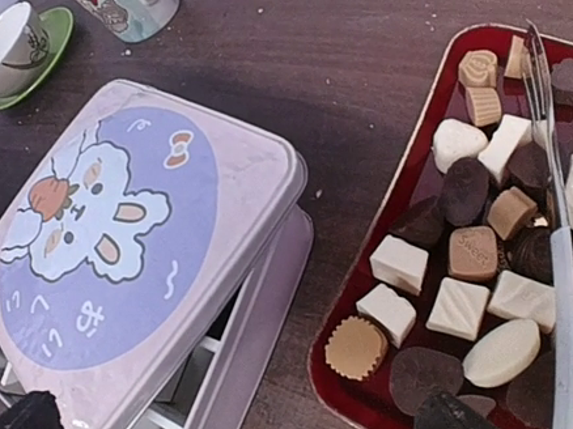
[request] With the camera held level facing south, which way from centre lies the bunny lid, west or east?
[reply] east
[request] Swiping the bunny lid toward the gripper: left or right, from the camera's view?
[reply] right
